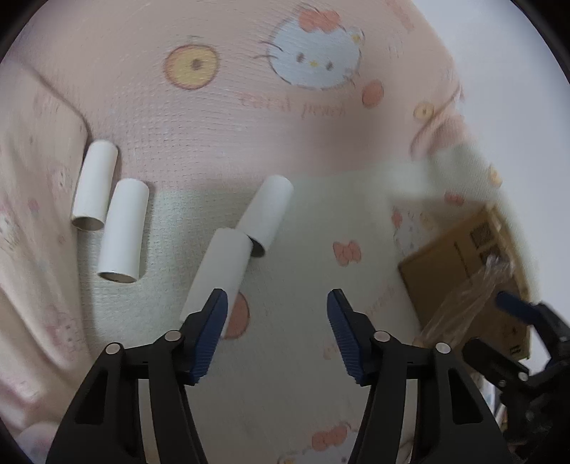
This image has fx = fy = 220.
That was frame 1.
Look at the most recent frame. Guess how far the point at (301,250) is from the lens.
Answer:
0.272 metres
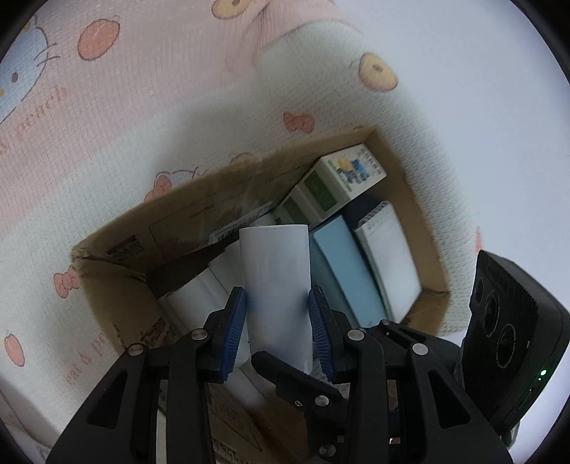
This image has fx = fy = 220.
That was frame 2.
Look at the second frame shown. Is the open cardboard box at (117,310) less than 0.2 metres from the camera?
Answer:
yep
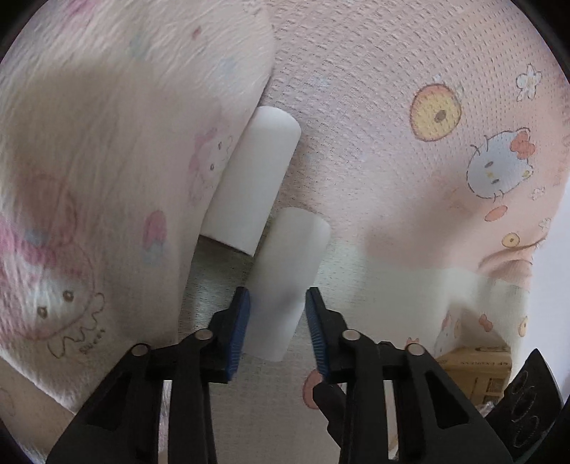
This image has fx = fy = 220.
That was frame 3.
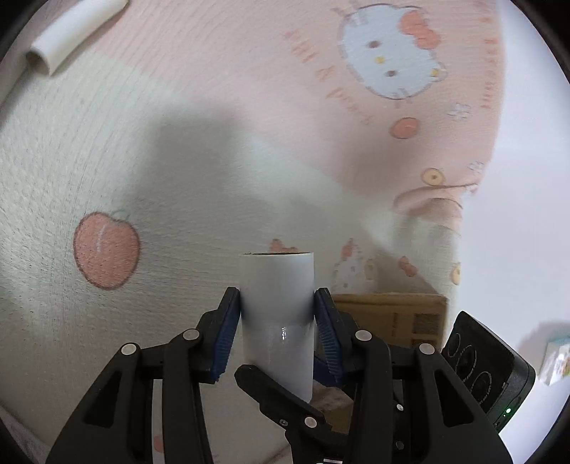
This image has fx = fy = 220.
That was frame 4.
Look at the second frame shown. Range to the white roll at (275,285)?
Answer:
0.118 metres
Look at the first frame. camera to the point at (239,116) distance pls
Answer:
0.264 metres
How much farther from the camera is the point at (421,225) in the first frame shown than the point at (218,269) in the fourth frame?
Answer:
0.277 metres
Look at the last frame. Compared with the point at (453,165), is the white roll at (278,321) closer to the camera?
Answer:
yep
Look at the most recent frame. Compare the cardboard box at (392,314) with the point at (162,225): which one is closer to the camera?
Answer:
the point at (162,225)
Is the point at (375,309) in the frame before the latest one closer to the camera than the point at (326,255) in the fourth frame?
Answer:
yep
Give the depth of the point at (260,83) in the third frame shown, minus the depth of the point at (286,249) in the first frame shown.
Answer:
-0.161 metres
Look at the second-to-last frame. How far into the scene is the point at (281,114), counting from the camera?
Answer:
0.128 metres
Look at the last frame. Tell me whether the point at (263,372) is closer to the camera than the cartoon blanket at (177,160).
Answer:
yep
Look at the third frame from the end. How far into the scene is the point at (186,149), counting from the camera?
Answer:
0.287 metres
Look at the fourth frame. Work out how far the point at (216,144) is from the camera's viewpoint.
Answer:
0.190 metres
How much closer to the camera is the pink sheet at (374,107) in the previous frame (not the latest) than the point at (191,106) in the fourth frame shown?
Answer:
0.027 metres
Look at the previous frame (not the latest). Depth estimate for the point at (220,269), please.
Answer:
0.142 metres
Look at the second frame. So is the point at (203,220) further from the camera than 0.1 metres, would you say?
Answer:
yep
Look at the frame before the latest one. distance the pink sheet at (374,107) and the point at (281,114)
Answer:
0.076 metres
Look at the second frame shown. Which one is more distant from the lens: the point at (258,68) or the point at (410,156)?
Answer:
the point at (258,68)
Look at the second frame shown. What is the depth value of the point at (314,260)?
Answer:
0.217 metres
